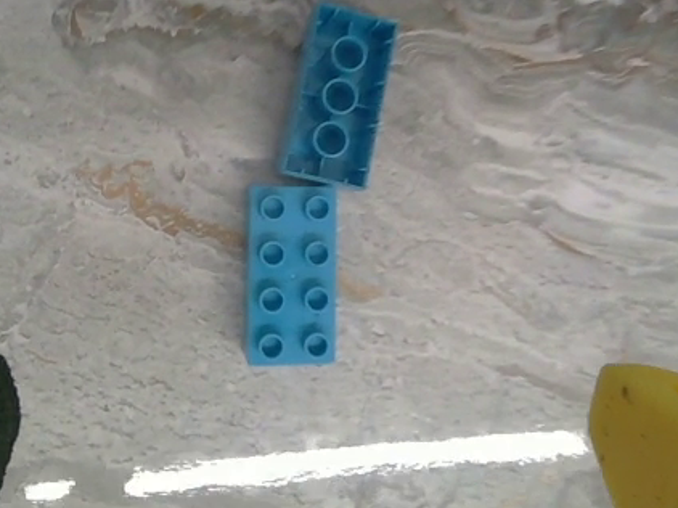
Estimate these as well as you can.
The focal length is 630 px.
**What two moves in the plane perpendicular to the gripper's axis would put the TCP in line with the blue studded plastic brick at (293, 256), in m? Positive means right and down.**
(-0.001, 0.056)

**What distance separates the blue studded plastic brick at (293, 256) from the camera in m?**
0.226

